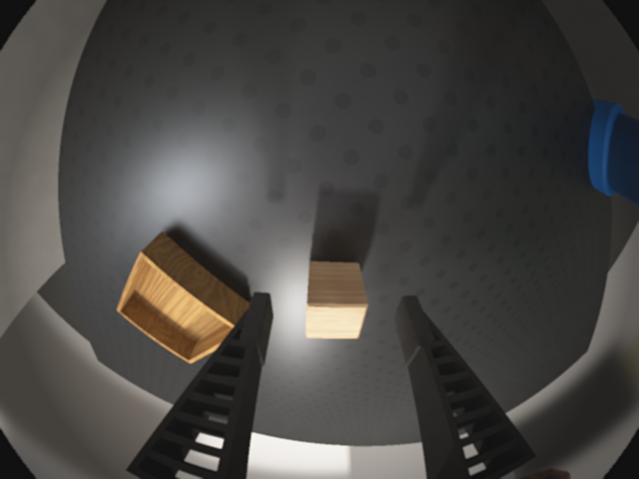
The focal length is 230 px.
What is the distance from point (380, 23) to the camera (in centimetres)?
7.1

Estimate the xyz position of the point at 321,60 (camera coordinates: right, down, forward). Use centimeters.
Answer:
(0.1, -8.1, 8.3)

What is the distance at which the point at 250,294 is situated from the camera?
154 millimetres

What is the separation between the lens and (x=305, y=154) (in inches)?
4.19

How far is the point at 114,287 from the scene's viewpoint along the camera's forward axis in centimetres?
15.9

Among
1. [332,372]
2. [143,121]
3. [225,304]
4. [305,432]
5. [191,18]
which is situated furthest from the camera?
[305,432]

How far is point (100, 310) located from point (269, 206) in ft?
0.900

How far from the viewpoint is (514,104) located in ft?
0.274

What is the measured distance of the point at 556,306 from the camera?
0.602 feet

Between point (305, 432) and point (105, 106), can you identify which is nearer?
point (105, 106)

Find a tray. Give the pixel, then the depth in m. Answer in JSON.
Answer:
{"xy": [176, 308], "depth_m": 0.162}

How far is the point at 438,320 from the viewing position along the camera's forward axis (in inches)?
6.75

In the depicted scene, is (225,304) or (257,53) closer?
(257,53)

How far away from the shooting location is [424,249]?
0.134 metres

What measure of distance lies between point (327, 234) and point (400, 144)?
62 mm

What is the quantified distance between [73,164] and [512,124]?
0.999 feet

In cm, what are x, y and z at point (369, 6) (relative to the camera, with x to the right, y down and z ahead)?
(2.4, -10.9, 6.6)

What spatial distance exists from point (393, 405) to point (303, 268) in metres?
0.311

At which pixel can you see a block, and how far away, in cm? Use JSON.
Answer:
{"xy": [334, 300], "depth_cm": 10.9}
